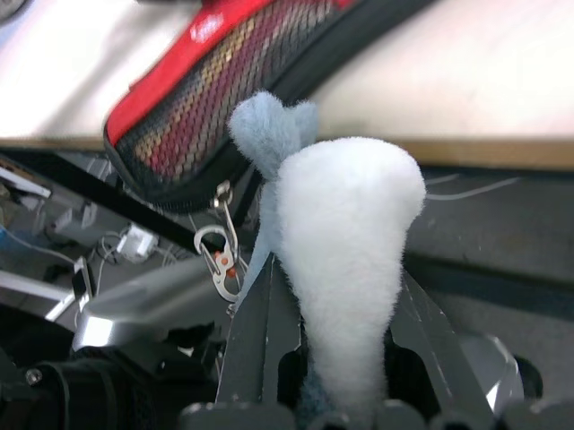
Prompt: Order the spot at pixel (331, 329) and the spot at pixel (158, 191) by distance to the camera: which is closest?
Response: spot at pixel (331, 329)

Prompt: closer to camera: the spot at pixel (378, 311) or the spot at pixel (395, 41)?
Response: spot at pixel (378, 311)

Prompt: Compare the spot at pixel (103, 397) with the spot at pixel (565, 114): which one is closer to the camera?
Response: spot at pixel (565, 114)

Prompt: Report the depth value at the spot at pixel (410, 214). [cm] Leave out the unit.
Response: 7.3

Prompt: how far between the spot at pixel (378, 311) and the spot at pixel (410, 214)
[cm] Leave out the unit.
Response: 2.2

